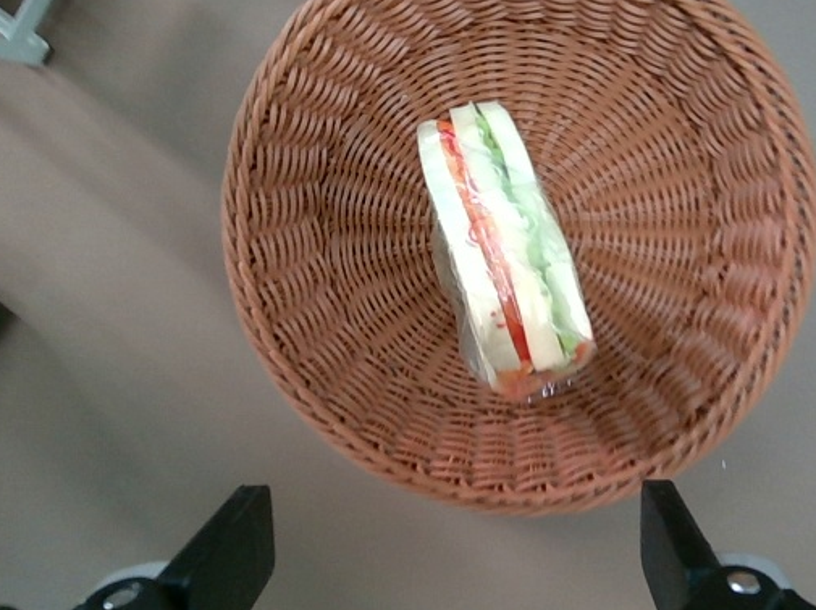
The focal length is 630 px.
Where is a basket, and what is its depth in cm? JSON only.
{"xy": [705, 108], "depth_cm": 32.0}
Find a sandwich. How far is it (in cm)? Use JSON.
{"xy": [506, 250], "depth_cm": 26.5}
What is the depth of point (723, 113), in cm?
31.2
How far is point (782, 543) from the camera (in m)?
0.377
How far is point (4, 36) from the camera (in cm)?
34.3
